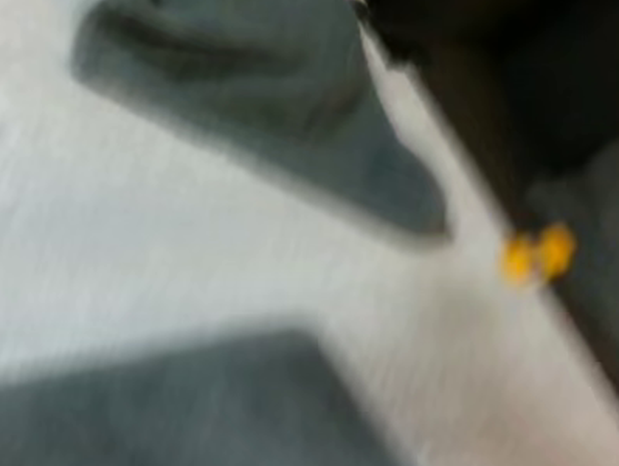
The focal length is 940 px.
**Question:** Tell me the distance between the camera and the spot at [258, 401]. (Unit: cm) A rough figure will do. Reply in plain English.
**Answer:** The depth is 40 centimetres.

**Question:** The spot at [585, 437] or the spot at [238, 160]: which one is farther away from the camera? Reply in plain English.
**Answer:** The spot at [585, 437] is farther.

**Question:** Length of the straight line joining the spot at [303, 134] and the spot at [585, 437]? (Unit: cm) A rough figure will do. Reply in plain English.
**Answer:** Straight line: 25 centimetres.

